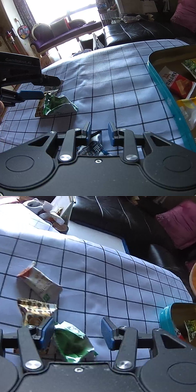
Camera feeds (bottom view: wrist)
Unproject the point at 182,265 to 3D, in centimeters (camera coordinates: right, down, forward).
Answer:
(72.1, -22.5, 117.6)

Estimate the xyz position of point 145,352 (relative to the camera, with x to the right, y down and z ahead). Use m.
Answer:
(0.083, 0.100, 0.245)

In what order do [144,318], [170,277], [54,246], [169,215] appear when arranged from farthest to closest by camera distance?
[169,215], [170,277], [144,318], [54,246]

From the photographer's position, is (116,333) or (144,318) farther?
(144,318)

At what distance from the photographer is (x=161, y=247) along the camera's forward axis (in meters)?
1.159

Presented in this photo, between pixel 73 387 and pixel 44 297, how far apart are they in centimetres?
16.2

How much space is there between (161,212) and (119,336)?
203.4 centimetres

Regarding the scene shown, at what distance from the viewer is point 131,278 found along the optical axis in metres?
0.311

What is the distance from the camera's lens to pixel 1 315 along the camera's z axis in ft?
0.541

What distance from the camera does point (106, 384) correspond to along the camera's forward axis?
0.054 m

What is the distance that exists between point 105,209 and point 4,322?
1.132m

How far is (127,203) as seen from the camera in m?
1.318

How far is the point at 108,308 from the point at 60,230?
0.482m

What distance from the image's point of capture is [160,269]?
0.397m

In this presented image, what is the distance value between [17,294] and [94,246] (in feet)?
0.576

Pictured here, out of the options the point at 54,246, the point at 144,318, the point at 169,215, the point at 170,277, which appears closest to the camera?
the point at 54,246

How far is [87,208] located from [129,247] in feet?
1.352

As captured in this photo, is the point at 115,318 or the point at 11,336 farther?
the point at 115,318

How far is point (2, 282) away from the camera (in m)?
0.183

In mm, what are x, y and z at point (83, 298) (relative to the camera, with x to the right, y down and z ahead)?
(-22, 6, 235)

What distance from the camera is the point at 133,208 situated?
131.5cm

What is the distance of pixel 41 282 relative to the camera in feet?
0.655

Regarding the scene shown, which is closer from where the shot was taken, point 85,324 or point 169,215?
point 85,324
